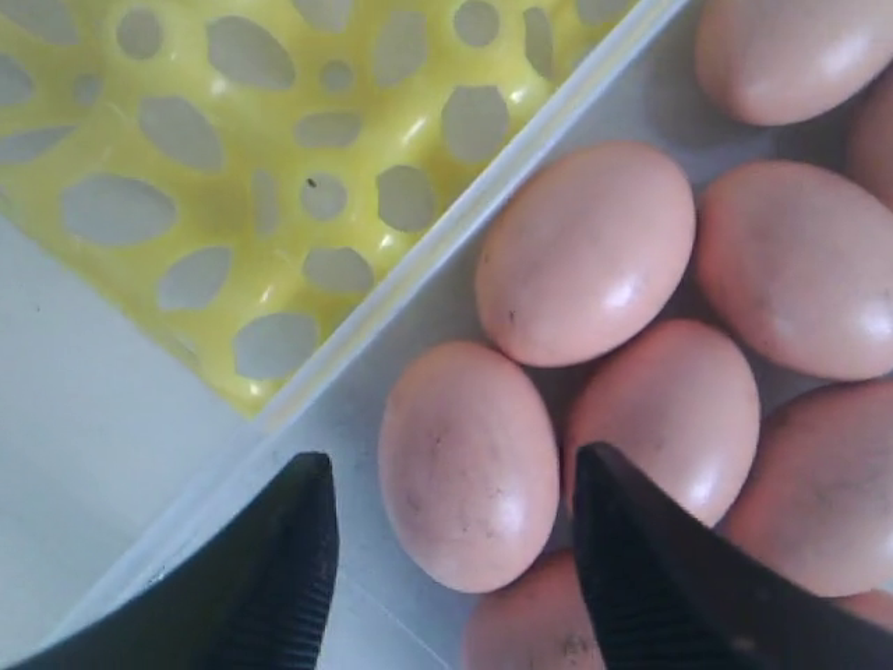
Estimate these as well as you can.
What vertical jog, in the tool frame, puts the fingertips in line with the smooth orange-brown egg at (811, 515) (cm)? Down 2 cm
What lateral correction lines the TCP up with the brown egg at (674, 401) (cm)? Right 5 cm
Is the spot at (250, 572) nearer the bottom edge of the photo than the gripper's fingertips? Yes
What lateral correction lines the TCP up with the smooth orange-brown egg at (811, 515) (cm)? Right 8 cm
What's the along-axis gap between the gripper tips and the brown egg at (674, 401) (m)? 0.03 m
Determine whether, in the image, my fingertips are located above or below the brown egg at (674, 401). Below
